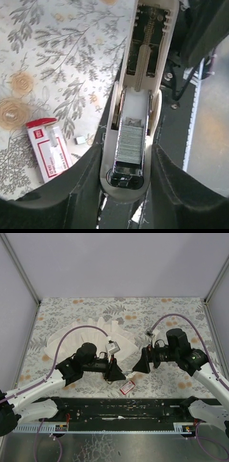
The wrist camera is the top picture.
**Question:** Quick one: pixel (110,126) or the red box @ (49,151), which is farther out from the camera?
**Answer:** the red box @ (49,151)

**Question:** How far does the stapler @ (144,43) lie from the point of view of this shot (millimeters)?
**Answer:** 125 mm

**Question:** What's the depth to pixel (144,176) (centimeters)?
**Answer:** 12.3 cm

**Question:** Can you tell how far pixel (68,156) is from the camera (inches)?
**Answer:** 12.1 in

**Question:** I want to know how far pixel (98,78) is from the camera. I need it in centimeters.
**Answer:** 37.2 cm

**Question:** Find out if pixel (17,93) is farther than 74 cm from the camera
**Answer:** no

